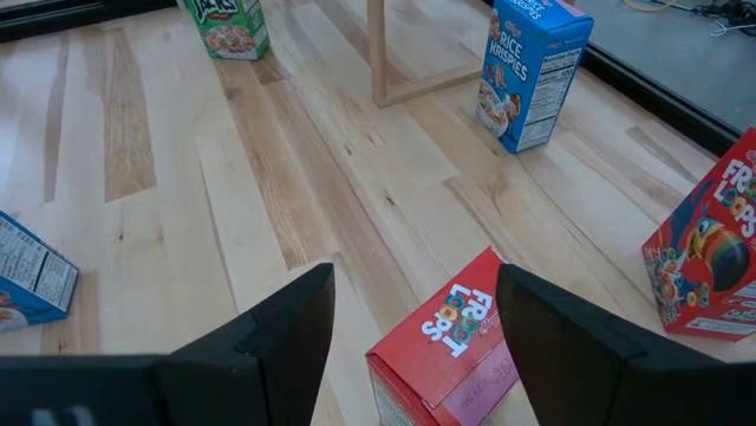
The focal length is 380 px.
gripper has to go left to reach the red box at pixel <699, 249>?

no

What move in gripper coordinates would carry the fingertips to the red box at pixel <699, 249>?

right: 187 mm; down: 47 mm; forward: 118 mm

